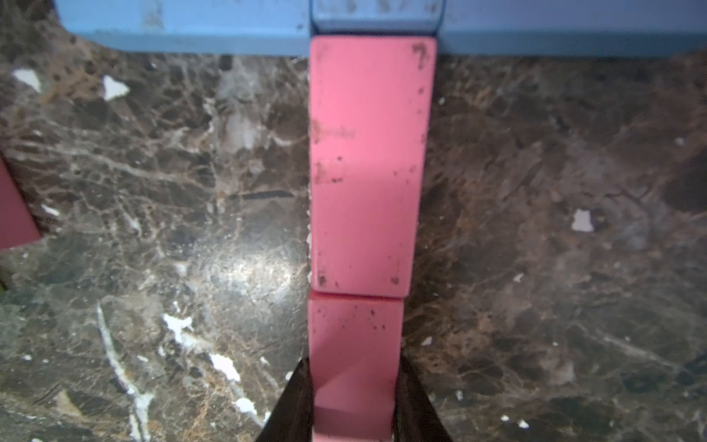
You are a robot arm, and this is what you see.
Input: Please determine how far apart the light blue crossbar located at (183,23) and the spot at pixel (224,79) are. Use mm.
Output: ~16 millimetres
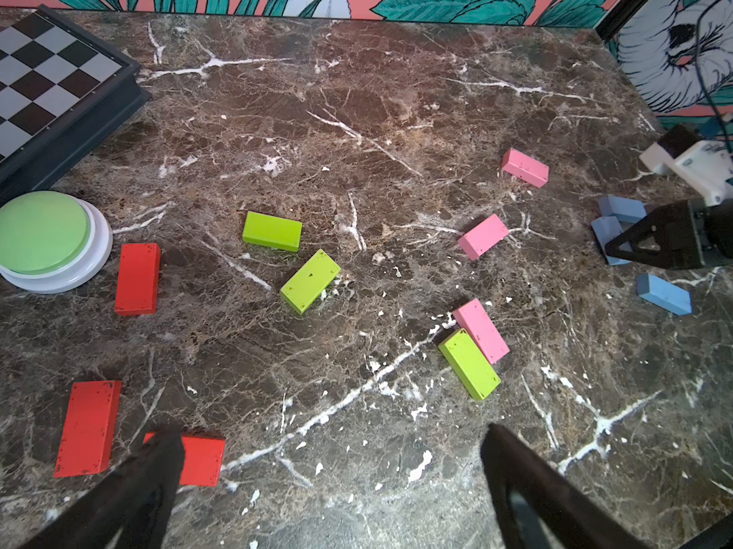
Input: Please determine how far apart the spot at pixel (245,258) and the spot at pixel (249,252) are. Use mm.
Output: ~8 millimetres
